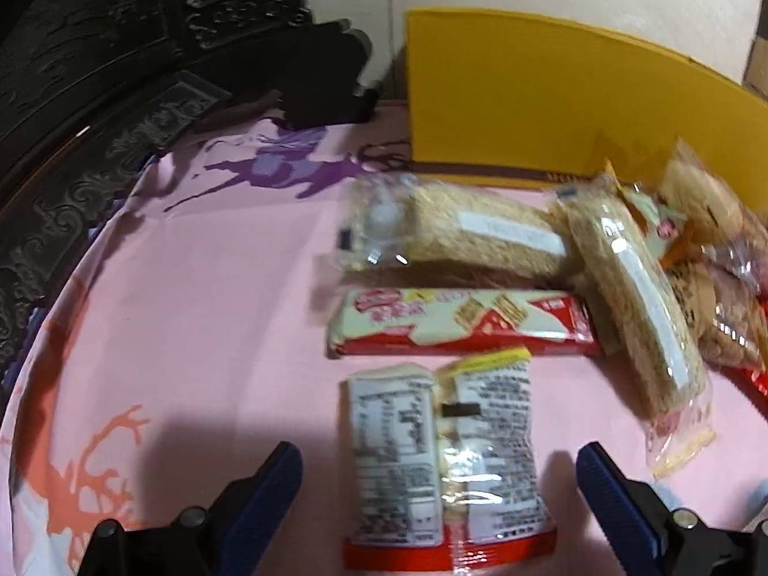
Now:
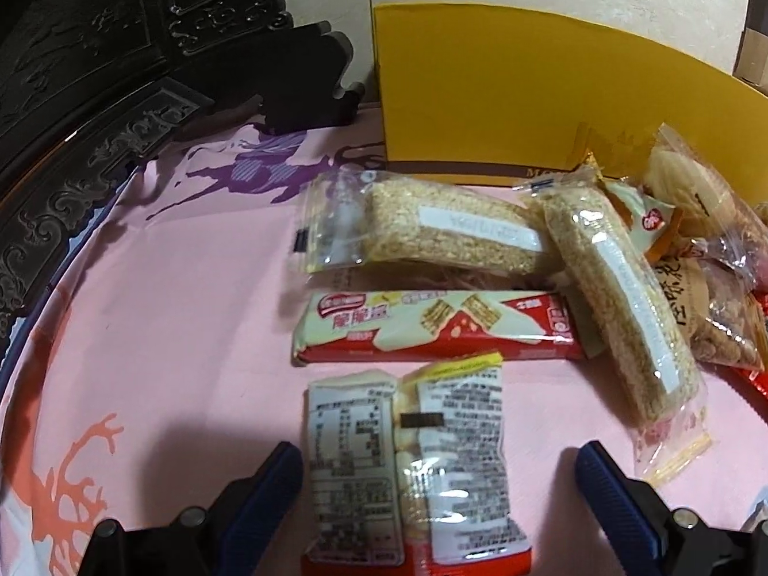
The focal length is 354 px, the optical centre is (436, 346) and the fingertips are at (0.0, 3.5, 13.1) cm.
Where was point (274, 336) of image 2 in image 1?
[307, 329]
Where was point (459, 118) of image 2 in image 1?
[484, 123]
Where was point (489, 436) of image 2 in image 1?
[519, 425]
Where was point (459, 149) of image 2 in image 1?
[482, 152]
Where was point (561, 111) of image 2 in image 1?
[582, 119]
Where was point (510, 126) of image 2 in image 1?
[532, 132]
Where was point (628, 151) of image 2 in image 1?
[642, 159]
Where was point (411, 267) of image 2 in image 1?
[443, 266]
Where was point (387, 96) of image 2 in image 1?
[415, 100]
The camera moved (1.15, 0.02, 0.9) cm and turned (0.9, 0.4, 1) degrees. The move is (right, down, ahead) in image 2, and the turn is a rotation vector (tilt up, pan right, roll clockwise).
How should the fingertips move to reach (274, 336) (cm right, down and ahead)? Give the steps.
In image 1: (307, 329)
Lens distortion: too large to triangulate
Estimated depth ≈ 14.5 cm
Right of the camera ≈ -7.2 cm
Down from the camera ≈ -0.4 cm
Offset = (right, down, depth) - fingertips = (-7.2, -0.4, 14.5) - (0.0, 3.5, 13.1) = (-7.2, -3.9, 1.4) cm
Between the fingers? no
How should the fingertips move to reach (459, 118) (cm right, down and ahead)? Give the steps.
In image 1: (484, 123)
Lens distortion: too large to triangulate
Estimated depth ≈ 17.2 cm
Right of the camera ≈ 1.3 cm
Down from the camera ≈ -13.0 cm
Offset = (right, down, depth) - fingertips = (1.3, -13.0, 17.2) - (0.0, 3.5, 13.1) = (1.3, -16.5, 4.1) cm
Between the fingers? no
